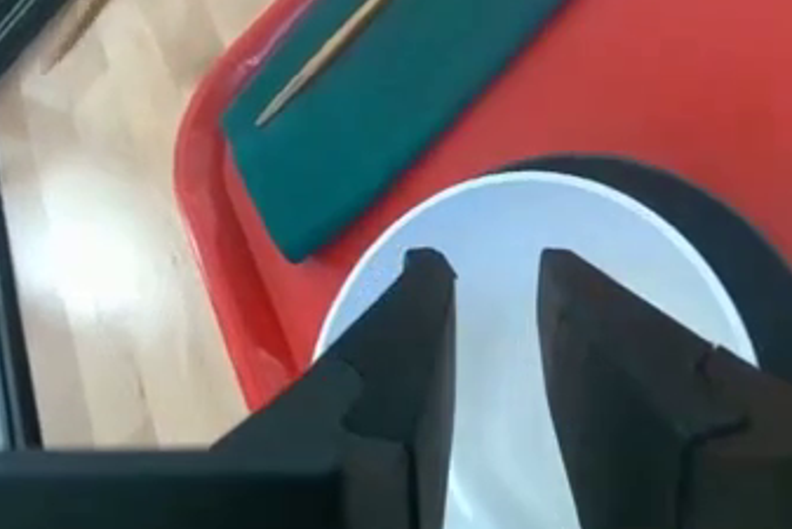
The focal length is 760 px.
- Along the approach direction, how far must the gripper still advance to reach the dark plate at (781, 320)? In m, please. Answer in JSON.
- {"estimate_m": 0.118}
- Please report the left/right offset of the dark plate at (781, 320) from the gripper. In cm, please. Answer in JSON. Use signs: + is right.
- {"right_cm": 10.4}
